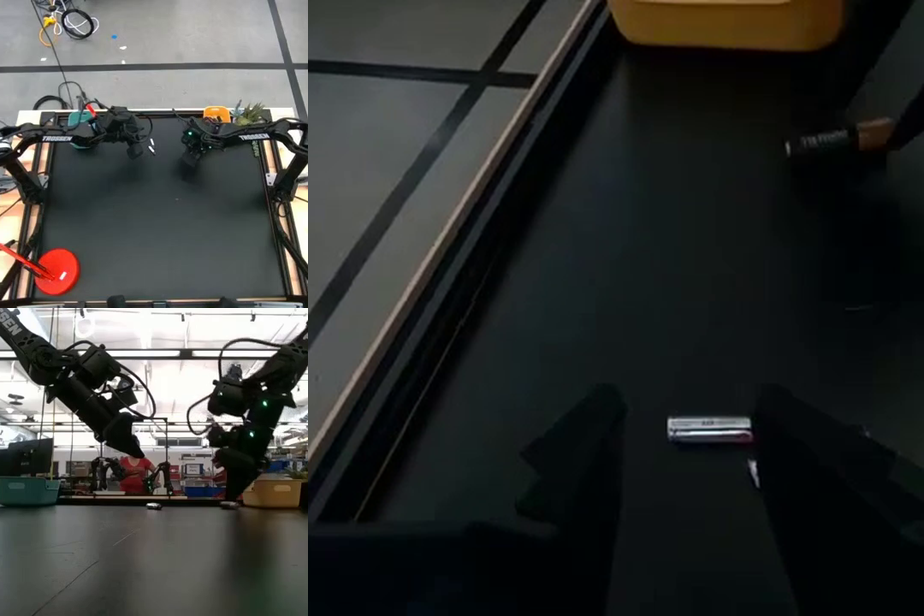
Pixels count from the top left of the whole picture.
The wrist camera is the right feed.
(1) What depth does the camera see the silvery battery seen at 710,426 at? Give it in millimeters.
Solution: It's 205 mm away.
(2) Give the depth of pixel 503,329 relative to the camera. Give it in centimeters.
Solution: The camera is 25.9 cm from pixel 503,329.
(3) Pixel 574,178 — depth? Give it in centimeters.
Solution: About 29.9 cm.
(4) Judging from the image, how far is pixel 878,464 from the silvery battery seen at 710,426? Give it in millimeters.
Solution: Just about 137 mm.
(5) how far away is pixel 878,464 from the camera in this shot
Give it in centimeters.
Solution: Approximately 7.0 cm.
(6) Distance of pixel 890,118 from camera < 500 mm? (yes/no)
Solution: Yes.
